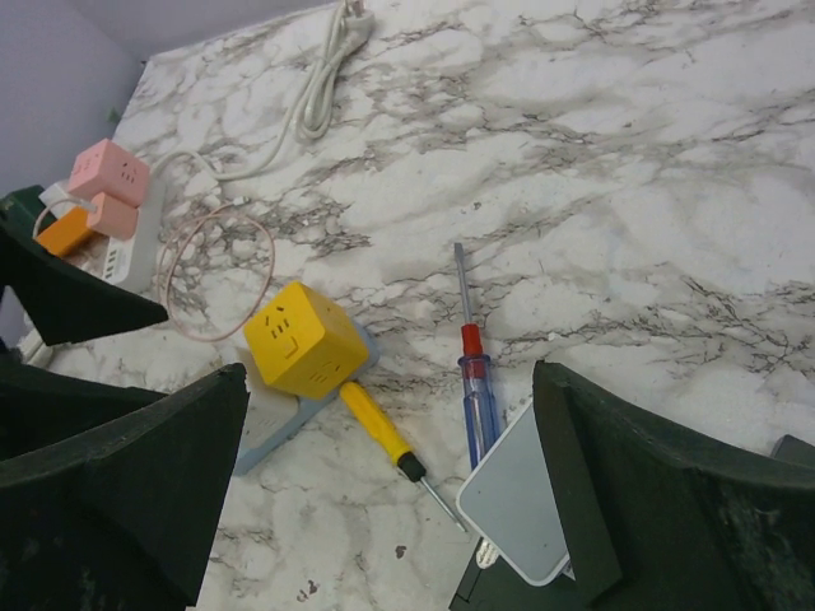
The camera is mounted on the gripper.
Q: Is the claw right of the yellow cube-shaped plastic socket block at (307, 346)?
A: Yes.
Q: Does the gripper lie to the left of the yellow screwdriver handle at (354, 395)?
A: No.
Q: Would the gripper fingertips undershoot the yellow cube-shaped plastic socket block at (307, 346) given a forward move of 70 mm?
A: Yes.
